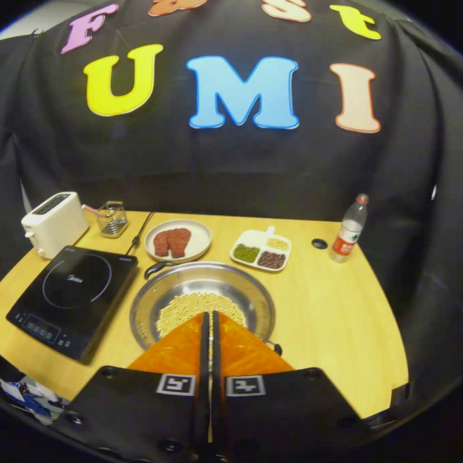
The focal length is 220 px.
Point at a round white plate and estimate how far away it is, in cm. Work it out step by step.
Pixel: (200, 239)
Opposite edges: (144, 241), (210, 241)
Apparent size = 210 − 144 = 66 px
Physical size ≈ 21.0 cm
Distance = focal length × physical size / apparent size = 220 × 21.0 / 66 = 70.0 cm
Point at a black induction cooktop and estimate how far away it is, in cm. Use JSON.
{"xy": [61, 310], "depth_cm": 35.0}
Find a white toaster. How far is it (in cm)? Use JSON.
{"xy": [55, 225], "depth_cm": 55.5}
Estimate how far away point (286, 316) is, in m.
0.416
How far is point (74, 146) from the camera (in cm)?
69.8
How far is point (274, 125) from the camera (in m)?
0.601
